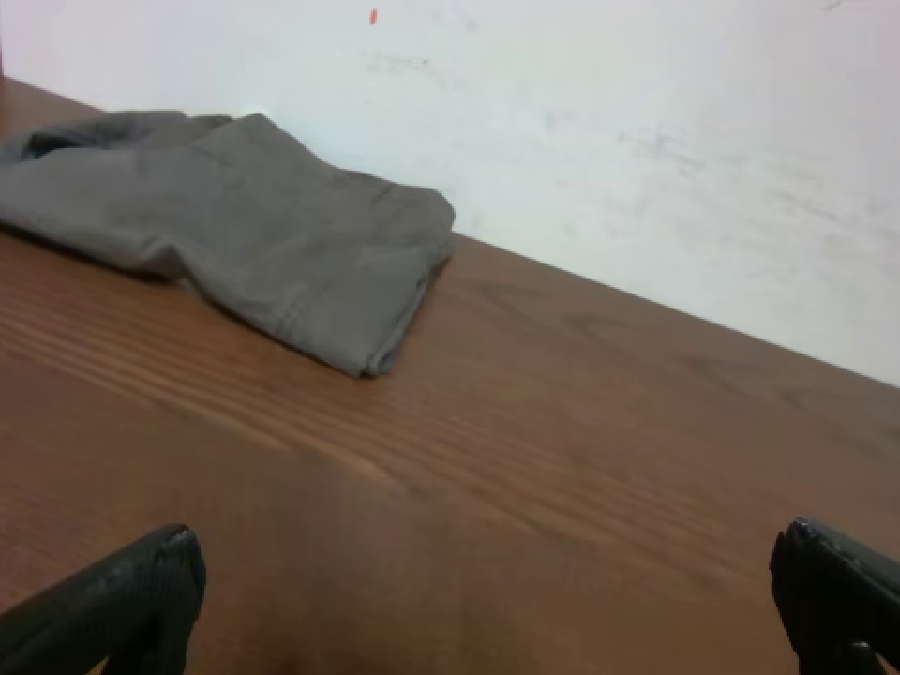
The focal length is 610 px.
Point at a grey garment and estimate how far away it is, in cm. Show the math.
Position in the image: (195, 197)
Endpoints: (41, 129), (422, 295)
Span in the image = √((422 - 41)² + (295 - 129)²) = 416 px
True span ≈ 30.7 cm
Distance = focal length · true span / span in the image = 610 · 30.7 / 416 = 45.0 cm
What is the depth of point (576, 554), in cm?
31.8
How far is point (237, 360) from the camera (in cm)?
36.1
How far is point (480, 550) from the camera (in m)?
0.301
